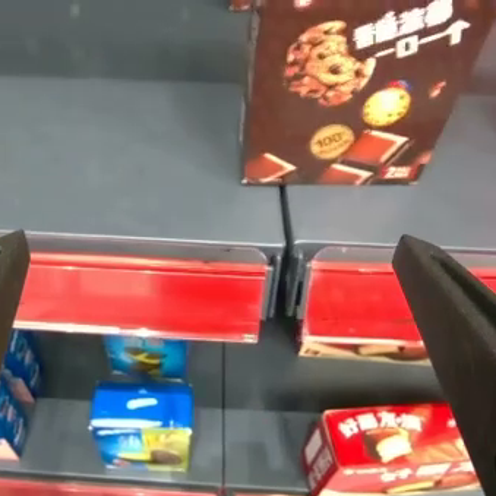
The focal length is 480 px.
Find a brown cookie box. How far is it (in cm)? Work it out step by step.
Position in the image: (360, 68)
Endpoints: (248, 92), (458, 92)
Span in the image = 458 - 248 = 210 px
True span ≈ 9.0 cm
Depth = focal length * true span / span in the image = 480 * 9.0 / 210 = 20.6 cm
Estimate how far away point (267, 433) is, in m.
0.580
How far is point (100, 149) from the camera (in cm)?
26.5
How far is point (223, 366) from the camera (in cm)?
63.1
